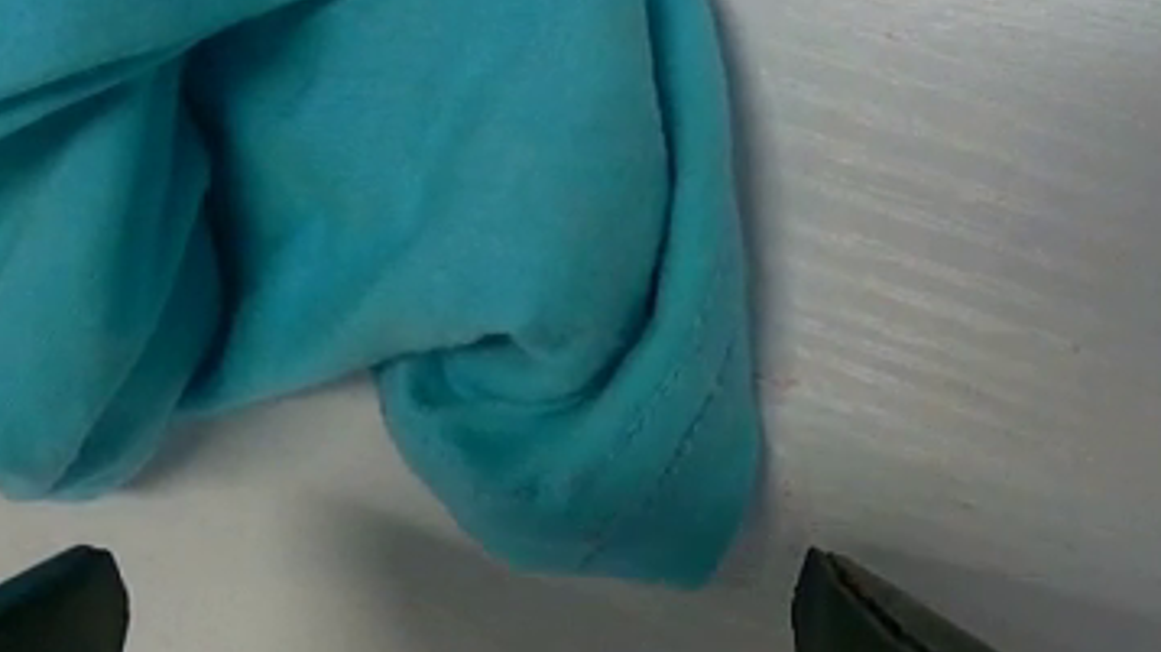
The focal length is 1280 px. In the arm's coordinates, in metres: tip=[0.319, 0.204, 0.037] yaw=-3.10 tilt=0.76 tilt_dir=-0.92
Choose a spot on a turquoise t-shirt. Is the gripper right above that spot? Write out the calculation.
Turquoise t-shirt: pixel (24, 56)
Spot straight below the gripper: (497, 555)
Offset right in the picture ~ -0.034 m
Offset up in the picture ~ 0.059 m
Picture right, in the arm's axes = (cos(yaw), sin(yaw)) = (cos(-3.10), sin(-3.10)) = (-0.999, -0.042)
Picture up, in the arm's axes = (-sin(yaw), cos(yaw)) = (0.042, -0.999)
Move = offset right * picture right + offset up * picture up = -0.034 * (-0.999, -0.042) + 0.059 * (0.042, -0.999) = (0.036, -0.058) m
New position = tip + move = (0.319, 0.204) + (0.036, -0.058) = (0.355, 0.146) m
Distance to move = sqrt(0.036**2 + (-0.058)**2) = 0.068 m
Lined up (within 0.02 m)? 0.068 >= 0.02, so no
